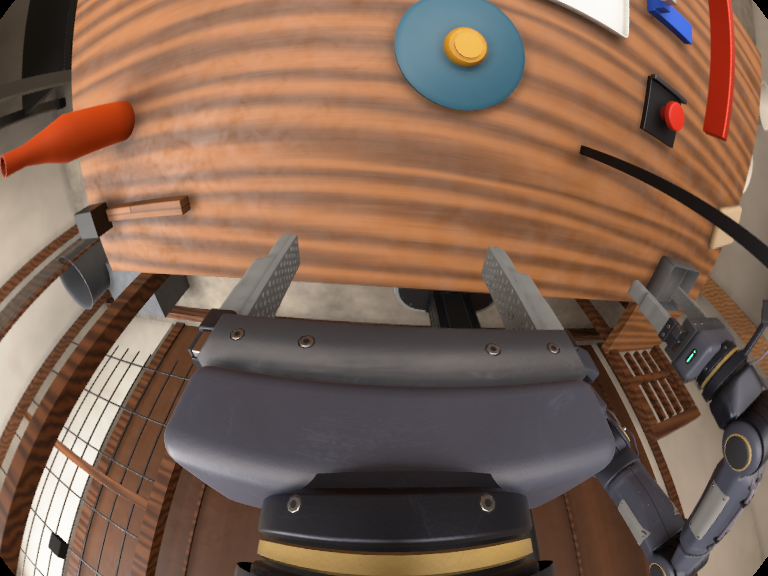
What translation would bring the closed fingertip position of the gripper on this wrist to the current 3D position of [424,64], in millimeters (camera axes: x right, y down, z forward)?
(46, -264, 115)

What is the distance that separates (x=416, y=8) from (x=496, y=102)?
0.551ft

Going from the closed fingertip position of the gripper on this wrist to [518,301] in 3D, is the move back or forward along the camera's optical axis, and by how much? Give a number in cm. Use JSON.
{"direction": "back", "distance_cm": 4.6}

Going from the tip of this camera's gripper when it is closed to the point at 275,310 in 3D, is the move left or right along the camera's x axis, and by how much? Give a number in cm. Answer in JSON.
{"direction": "left", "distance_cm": 5.7}

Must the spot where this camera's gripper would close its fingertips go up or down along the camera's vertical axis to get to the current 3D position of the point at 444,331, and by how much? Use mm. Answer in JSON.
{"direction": "down", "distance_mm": 32}

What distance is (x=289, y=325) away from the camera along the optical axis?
76mm

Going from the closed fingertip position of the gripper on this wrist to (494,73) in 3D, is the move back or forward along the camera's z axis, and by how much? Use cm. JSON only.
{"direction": "forward", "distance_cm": 11.5}

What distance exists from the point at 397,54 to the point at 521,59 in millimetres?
169

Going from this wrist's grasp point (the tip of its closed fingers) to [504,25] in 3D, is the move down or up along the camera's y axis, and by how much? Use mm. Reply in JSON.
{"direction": "up", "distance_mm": 325}

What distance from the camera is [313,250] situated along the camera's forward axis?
1.520ft

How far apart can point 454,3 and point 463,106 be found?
0.153 metres

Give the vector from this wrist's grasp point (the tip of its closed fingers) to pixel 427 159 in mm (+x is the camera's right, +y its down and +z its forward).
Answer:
(57, -165, 211)

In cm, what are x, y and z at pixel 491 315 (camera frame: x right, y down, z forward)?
(63.8, 16.3, 158.7)

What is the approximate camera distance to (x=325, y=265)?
0.481 metres

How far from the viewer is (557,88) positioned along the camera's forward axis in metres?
0.290

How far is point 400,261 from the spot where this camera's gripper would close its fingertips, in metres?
0.315

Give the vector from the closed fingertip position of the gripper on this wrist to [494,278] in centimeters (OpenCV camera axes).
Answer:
(5.5, 1.5, -1.8)

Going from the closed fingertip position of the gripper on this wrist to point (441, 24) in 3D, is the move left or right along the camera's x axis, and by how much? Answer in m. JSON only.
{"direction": "right", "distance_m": 0.067}

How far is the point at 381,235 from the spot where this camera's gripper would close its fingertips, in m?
0.292

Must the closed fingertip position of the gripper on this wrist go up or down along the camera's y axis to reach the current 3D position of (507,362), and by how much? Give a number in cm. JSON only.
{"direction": "down", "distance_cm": 4.0}
